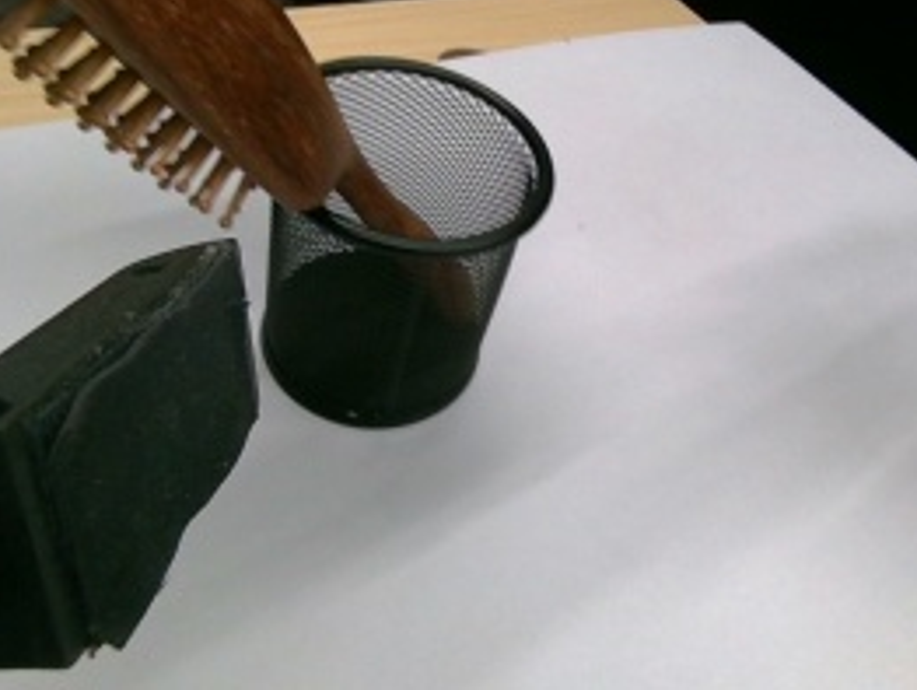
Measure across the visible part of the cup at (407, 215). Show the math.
Actual span ~ 12.8 cm
Edges: (337, 417), (457, 73)
Apparent span = sqrt((457 - 337)**2 + (417 - 73)**2) = 364 px
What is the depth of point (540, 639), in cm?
24.2
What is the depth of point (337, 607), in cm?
23.0
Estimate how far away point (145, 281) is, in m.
0.07
